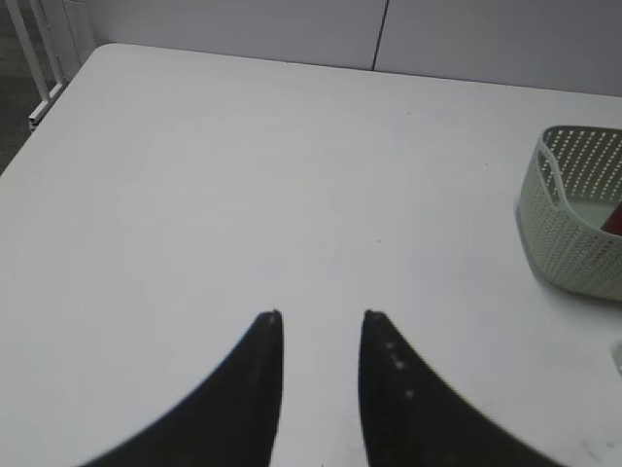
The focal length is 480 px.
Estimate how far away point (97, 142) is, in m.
0.504
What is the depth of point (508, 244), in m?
0.432
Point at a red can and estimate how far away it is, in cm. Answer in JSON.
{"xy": [612, 220], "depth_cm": 39.5}
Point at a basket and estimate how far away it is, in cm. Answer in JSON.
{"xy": [559, 244], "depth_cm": 36.7}
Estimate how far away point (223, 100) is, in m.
0.569
